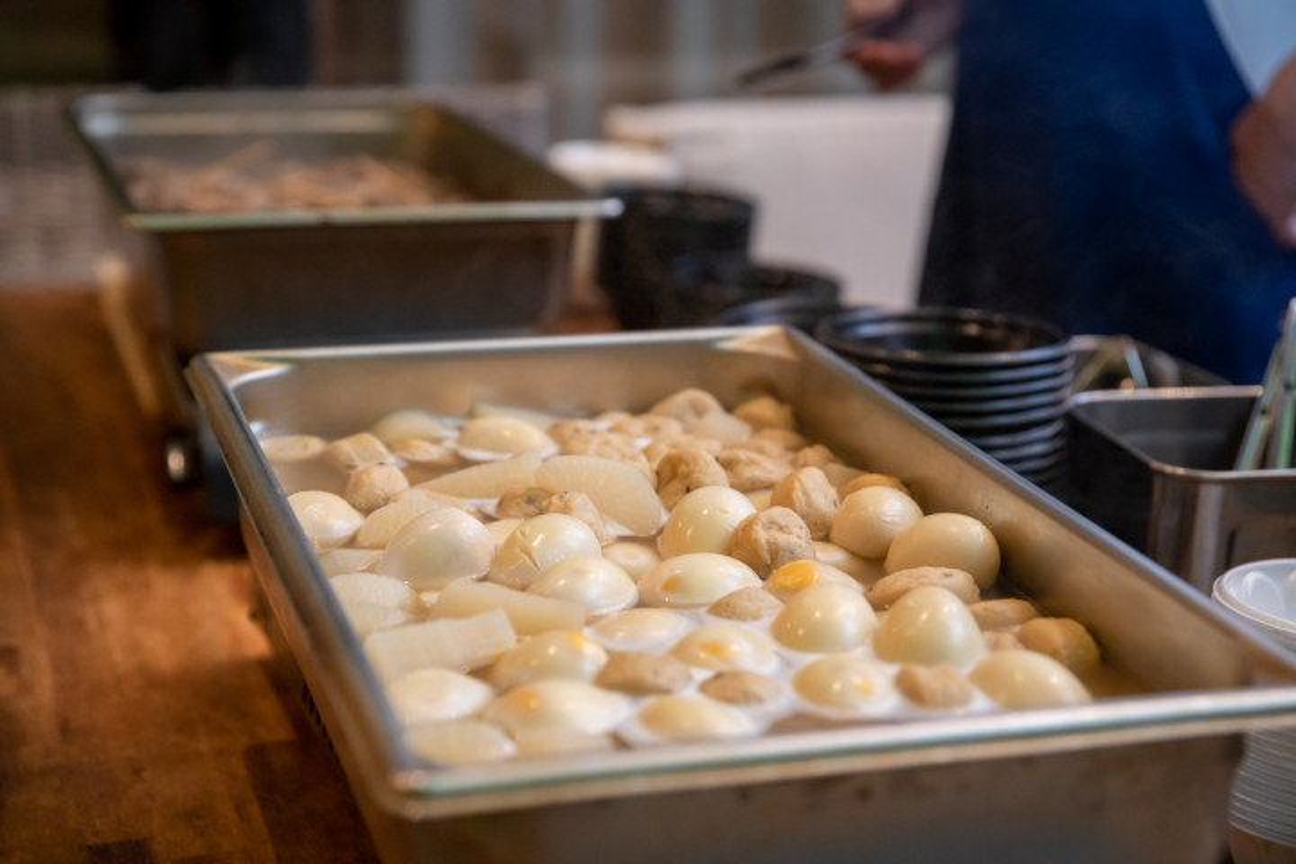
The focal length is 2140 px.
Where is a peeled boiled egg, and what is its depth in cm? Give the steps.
Position in the image: (558, 708)
Opposite edges: (483, 711), (629, 708)
Size in the image = √((629 − 483)² + (711 − 708)²) = 146 px
Actual size ≈ 5.3 cm
Distance = focal length × actual size ÷ size in the image = 2140 × 5.3 ÷ 146 = 77.7 cm
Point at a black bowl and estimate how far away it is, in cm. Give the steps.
Position in the image: (944, 339)
Opposite edges: (816, 333), (1068, 344)
Size in the image = √((1068 − 816)² + (344 − 333)²) = 252 px
Actual size ≈ 13.8 cm
Distance = focal length × actual size ÷ size in the image = 2140 × 13.8 ÷ 252 = 117.2 cm
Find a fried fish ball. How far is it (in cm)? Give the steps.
Position in the image: (1061, 641)
Opposite edges: (1021, 625), (1100, 657)
Size in the image = √((1100 − 1021)² + (657 − 625)²) = 85 px
Actual size ≈ 3.3 cm
Distance = focal length × actual size ÷ size in the image = 2140 × 3.3 ÷ 85 = 83.1 cm
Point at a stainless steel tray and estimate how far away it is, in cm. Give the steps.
Position in the image: (339, 247)
Opposite edges: (107, 188), (566, 252)
Size in the image = √((566 − 107)² + (252 − 188)²) = 463 px
Actual size ≈ 29.2 cm
Distance = focal length × actual size ÷ size in the image = 2140 × 29.2 ÷ 463 = 135.0 cm
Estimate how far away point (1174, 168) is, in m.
1.535
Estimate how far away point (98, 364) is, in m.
1.658
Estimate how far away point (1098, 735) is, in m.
0.696
